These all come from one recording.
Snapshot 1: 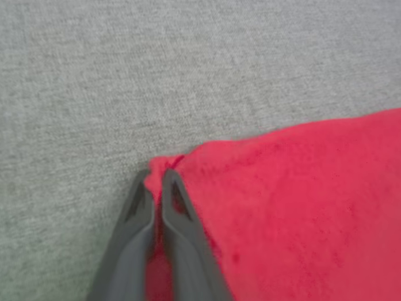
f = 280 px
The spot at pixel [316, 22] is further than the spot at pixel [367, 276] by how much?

The spot at pixel [316, 22] is 40 millimetres farther back.

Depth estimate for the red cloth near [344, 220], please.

It's roughly 121 millimetres from the lens.

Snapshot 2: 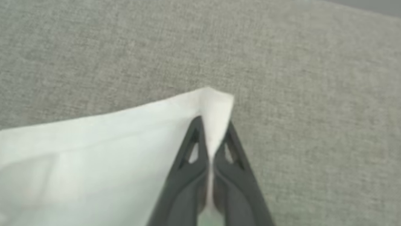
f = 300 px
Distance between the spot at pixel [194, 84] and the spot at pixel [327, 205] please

~74 millimetres

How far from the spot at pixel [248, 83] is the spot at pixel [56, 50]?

Around 85 millimetres.

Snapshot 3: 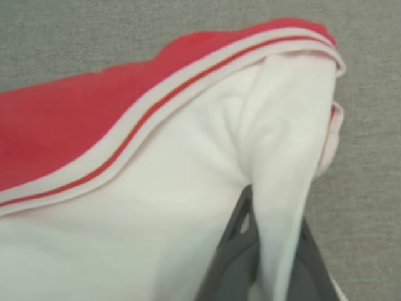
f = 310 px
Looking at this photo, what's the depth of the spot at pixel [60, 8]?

199 millimetres or so.

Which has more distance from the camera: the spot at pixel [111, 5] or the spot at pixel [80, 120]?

the spot at pixel [111, 5]

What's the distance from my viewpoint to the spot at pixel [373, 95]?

I'd estimate 146 millimetres.

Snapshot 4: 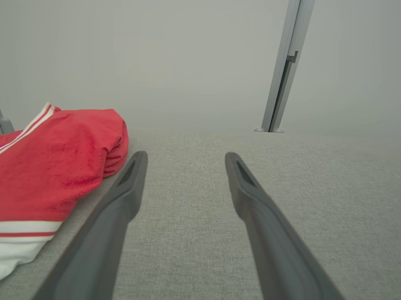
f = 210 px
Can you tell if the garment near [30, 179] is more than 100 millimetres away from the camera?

yes

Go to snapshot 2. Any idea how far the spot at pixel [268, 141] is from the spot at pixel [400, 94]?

Around 75 millimetres, point to point.

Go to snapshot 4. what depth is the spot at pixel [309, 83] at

Maybe 664 millimetres.

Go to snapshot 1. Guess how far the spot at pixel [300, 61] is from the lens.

Its depth is about 141 millimetres.

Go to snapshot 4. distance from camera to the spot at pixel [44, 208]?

Estimated at 184 millimetres.

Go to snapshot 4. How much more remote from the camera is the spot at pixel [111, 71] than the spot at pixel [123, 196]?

It's 571 millimetres farther away.

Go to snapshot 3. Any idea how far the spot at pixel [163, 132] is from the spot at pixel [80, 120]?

About 41 millimetres apart.

